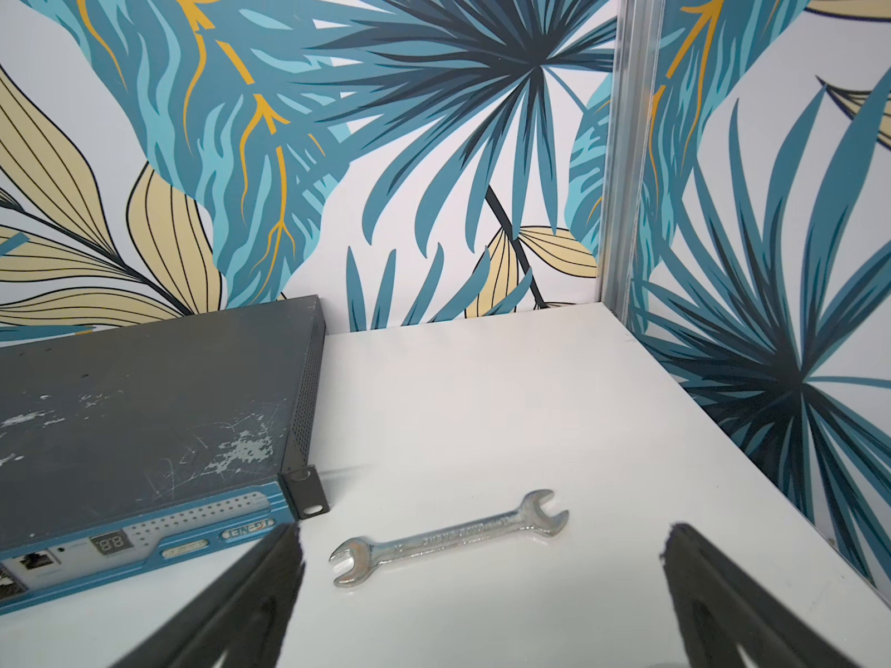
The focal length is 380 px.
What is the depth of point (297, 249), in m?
0.460
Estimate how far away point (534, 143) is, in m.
0.454
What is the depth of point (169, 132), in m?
0.392
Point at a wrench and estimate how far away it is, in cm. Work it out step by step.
Pixel: (368, 553)
Opposite edges: (354, 561), (544, 513)
Span in the image = √((544 − 354)² + (561 − 513)²) = 196 px
Physical span ≈ 12.2 cm
Distance from the camera = focal length × physical span ÷ span in the image = 380 × 12.2 ÷ 196 = 23.7 cm
